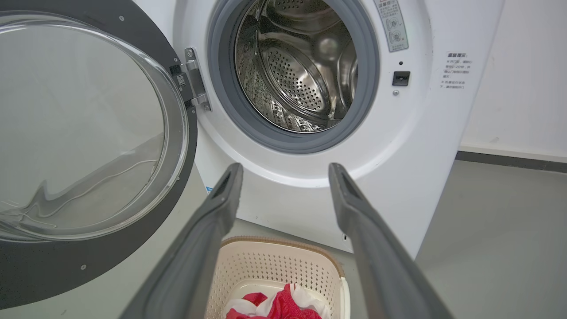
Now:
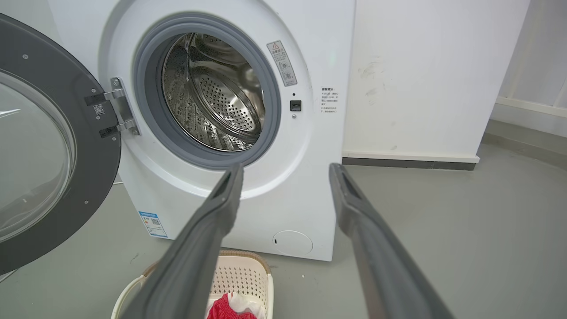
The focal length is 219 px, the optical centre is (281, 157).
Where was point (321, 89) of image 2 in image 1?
[447, 55]
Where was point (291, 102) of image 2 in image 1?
[395, 73]
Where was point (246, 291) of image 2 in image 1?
[309, 286]
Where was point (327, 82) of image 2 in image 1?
[457, 45]
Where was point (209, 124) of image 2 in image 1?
[274, 102]
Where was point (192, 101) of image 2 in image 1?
[259, 77]
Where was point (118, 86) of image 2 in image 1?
[192, 57]
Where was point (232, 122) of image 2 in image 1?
[298, 101]
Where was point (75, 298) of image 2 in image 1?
[148, 263]
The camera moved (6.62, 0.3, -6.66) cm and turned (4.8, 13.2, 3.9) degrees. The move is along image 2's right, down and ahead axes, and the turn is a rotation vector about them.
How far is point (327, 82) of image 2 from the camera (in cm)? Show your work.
In image 1: (457, 45)
Lens distortion: too large to triangulate
Depth by eye ≈ 39.3 cm
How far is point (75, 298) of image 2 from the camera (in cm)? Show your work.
In image 1: (148, 263)
Lens distortion: too large to triangulate
Depth by eye ≈ 60.2 cm
